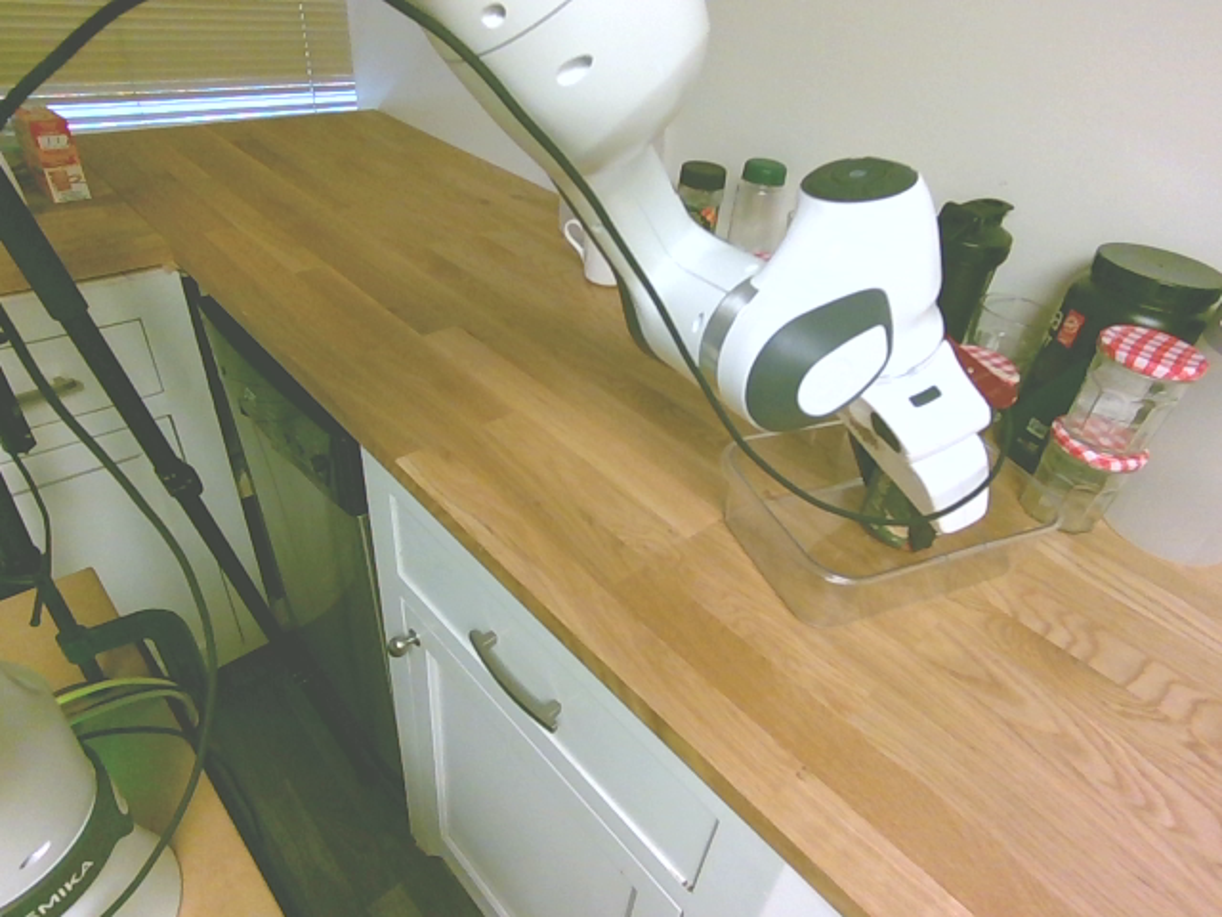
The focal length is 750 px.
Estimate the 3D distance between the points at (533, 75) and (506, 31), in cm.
1.7
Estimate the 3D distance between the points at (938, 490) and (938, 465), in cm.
1.8
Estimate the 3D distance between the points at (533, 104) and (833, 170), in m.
0.23
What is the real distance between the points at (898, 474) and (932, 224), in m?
0.21
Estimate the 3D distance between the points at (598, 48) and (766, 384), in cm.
21.6
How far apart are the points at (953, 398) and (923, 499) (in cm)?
8.8
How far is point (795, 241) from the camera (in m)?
0.45
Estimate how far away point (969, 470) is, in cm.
51.2
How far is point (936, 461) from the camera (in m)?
0.51
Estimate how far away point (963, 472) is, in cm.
51.2
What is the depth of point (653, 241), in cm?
48.8
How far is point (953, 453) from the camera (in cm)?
51.1
